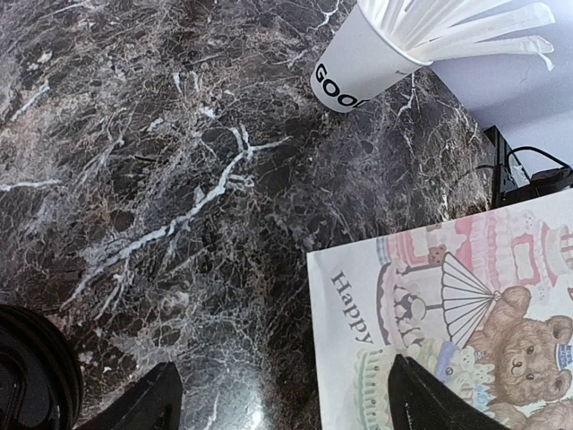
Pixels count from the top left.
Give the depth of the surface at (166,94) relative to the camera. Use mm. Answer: Around 232 mm.
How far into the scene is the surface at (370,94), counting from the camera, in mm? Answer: I'd say 274 mm.
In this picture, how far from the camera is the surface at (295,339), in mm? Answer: I'd say 223 mm.
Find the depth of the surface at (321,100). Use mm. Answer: Somewhere near 302 mm.
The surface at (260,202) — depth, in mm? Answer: 242 mm from the camera.
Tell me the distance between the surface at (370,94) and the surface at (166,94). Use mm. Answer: The distance is about 188 mm.
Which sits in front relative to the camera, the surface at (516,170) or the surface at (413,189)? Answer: It looks like the surface at (413,189) is nearer.
